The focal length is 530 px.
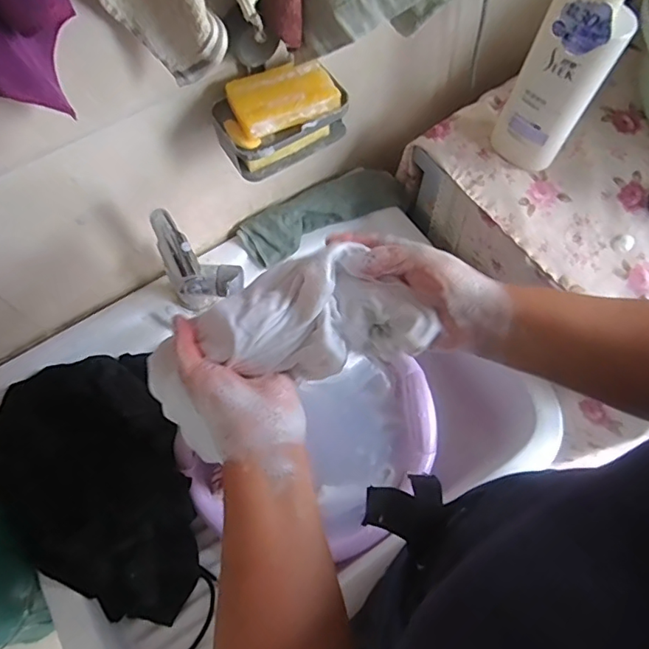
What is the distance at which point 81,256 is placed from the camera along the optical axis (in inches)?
25.58

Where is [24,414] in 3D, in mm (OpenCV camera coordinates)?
(-368, 111, 640)

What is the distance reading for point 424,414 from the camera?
2.315 feet

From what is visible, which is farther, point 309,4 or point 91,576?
point 91,576

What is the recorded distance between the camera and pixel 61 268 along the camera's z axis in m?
0.646

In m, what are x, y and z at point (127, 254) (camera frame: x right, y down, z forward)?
(-0.259, -0.092, 0.686)

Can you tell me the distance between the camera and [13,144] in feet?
1.590

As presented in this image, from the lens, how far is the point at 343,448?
72.7 cm

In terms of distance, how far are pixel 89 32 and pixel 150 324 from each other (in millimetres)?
392

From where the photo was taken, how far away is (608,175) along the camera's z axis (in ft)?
2.311

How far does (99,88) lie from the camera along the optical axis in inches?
19.11

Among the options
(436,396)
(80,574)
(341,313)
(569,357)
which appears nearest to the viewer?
(569,357)

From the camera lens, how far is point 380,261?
38.1 cm

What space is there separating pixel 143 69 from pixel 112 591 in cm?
56.2

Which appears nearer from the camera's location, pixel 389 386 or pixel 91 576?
pixel 91 576

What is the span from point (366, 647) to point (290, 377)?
266 millimetres

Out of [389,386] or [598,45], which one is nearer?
[598,45]

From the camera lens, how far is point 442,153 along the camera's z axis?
710 mm

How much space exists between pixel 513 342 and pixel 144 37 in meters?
0.392

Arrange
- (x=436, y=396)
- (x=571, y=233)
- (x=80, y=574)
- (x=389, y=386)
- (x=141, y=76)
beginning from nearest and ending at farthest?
(x=141, y=76), (x=80, y=574), (x=571, y=233), (x=389, y=386), (x=436, y=396)

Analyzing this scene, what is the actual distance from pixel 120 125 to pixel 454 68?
1.624 feet

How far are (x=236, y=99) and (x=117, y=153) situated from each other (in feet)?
0.467

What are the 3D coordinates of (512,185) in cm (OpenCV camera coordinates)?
(24.7, -18.3, 69.1)
